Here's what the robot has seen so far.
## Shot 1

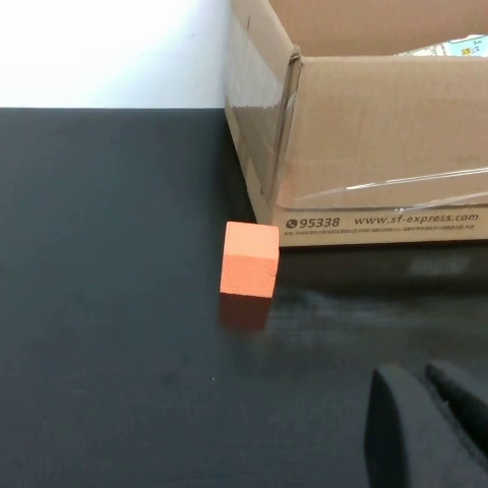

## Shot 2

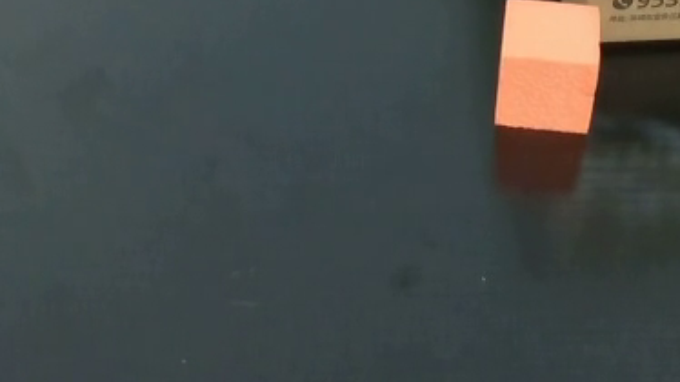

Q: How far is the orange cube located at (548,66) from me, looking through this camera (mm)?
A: 410
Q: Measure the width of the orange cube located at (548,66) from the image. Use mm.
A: 37
